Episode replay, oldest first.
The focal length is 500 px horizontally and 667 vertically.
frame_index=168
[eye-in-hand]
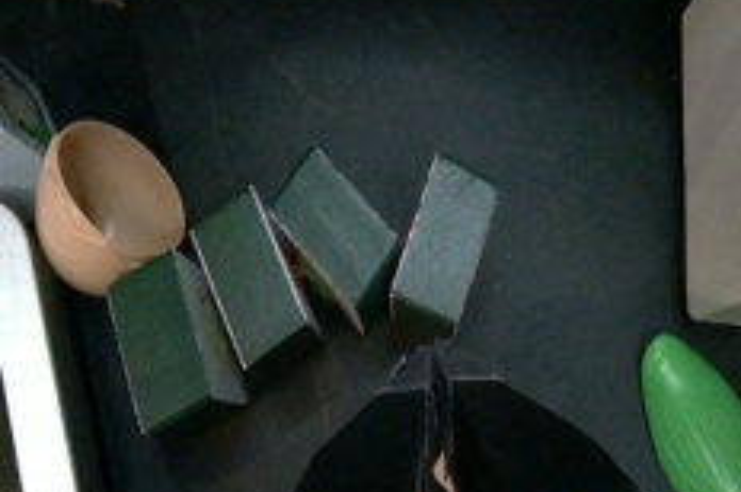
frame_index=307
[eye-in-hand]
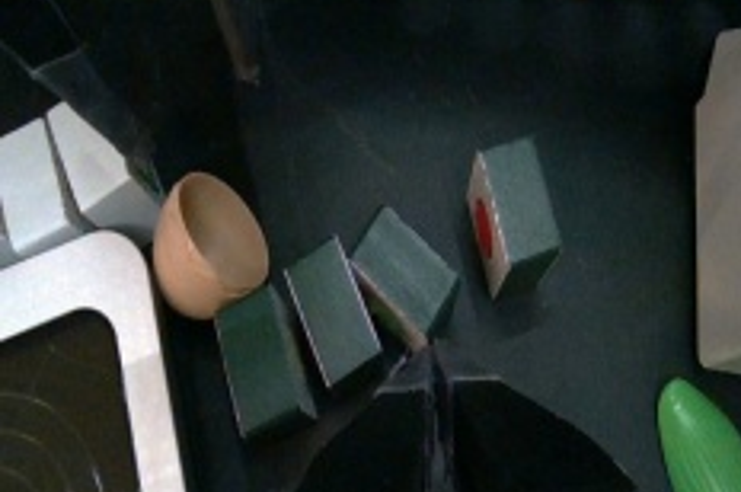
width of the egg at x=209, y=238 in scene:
4.2 cm
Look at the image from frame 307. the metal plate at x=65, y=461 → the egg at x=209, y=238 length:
7.5 cm
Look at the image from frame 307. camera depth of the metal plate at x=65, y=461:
17.0 cm
